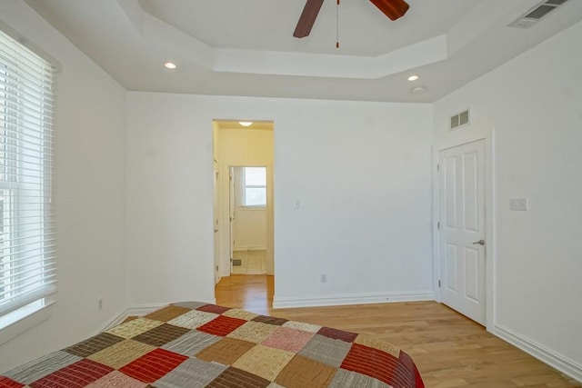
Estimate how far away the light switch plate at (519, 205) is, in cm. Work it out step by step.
Edge pixels: (509, 204), (527, 204)
Physical size: about 16.2 cm
Size in pixels = 527 - 509 = 18 px
Focal length: about 280 px
Depth = focal length * physical size / size in pixels = 280 * 16.2 / 18 = 252.0 cm
